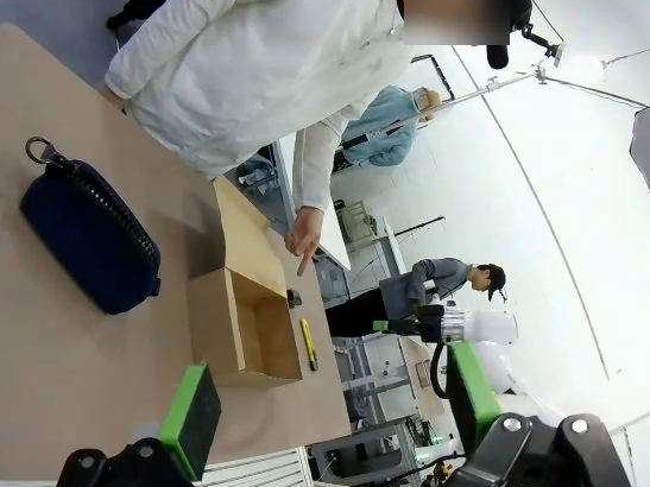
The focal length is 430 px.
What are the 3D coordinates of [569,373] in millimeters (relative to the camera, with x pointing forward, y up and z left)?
(3566, -1260, -2361)

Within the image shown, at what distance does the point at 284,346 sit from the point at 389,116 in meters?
2.351

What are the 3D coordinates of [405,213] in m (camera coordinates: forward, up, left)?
(4.727, 0.336, -0.899)

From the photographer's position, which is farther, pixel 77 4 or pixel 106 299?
pixel 77 4

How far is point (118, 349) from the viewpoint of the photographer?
52.1cm

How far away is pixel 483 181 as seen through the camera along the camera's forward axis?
449.9 centimetres

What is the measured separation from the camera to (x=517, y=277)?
4083 millimetres

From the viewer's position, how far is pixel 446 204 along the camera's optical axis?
4574 millimetres

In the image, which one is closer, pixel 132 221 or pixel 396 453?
pixel 132 221

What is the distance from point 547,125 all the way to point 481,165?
0.944 meters

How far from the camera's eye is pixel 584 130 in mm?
4161

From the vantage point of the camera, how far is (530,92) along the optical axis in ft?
14.883

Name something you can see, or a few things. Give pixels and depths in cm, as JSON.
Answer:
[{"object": "black zipper", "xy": [87, 235], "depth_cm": 46.8}]

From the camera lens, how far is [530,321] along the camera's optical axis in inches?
153.47

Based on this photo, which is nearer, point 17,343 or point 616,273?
point 17,343

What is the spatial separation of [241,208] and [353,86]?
14.08 inches

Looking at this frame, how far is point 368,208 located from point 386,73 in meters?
3.838

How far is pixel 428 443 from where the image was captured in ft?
8.754
